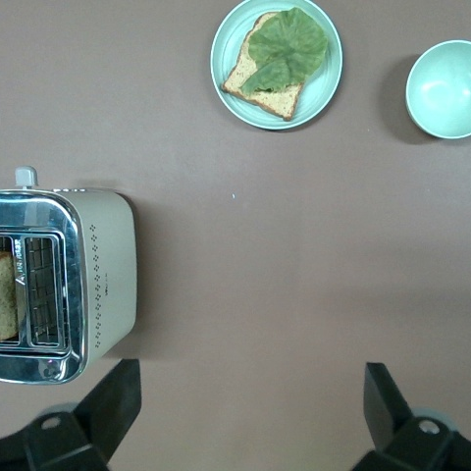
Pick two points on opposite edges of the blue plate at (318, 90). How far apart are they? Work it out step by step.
Actual size ≈ 19.7 cm
Edges: (211, 64), (341, 64)
Size in the image = 341 - 211 = 130 px
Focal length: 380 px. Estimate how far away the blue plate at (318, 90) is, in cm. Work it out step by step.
Distance = focal length × actual size / size in the image = 380 × 19.7 / 130 = 57.6 cm
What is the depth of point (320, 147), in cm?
60.3
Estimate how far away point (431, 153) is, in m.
0.60
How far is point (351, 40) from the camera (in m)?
0.58
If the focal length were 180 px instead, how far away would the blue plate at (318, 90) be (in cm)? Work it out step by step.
Distance = focal length × actual size / size in the image = 180 × 19.7 / 130 = 27.3 cm
